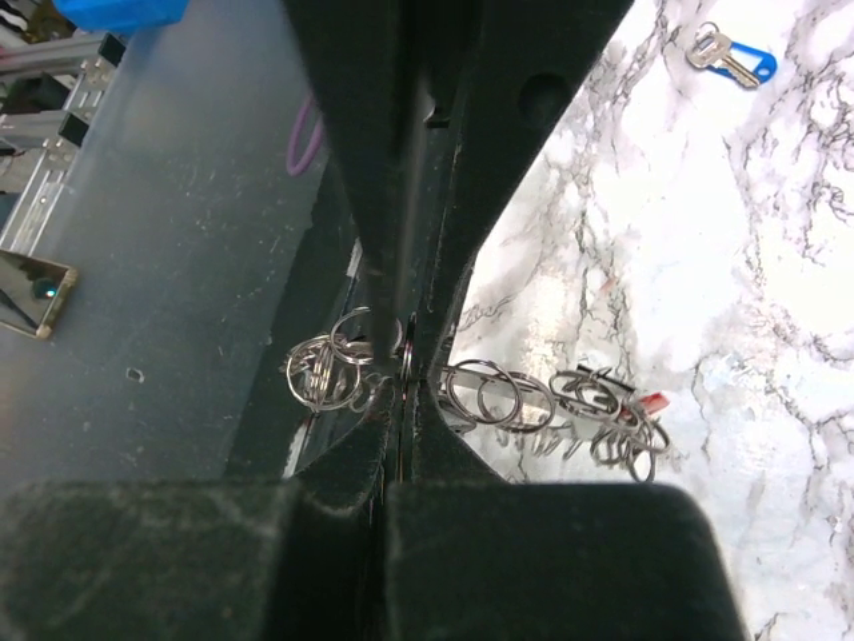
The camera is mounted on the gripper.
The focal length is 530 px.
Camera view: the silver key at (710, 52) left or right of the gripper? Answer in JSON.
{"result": "right"}
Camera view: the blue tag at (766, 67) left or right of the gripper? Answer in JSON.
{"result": "right"}
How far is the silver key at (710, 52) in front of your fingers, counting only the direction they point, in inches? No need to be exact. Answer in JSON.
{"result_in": 11}
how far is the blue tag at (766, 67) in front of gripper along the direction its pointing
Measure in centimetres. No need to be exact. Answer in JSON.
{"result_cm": 25}
